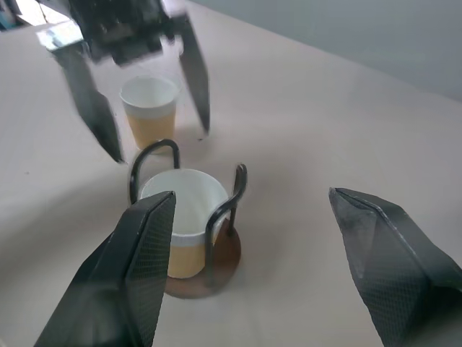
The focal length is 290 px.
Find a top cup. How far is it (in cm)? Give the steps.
Pixel: (148, 97)
Endpoints: (144, 76), (165, 138)
Apparent span = sqrt((165 - 144)^2 + (138 - 76)^2) = 65 px
True span: about 8.6 cm
Depth = focal length * true span / apparent span = 290 * 8.6 / 65 = 38.4 cm
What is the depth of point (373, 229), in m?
0.075
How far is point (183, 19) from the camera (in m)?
0.190
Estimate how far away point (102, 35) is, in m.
0.172
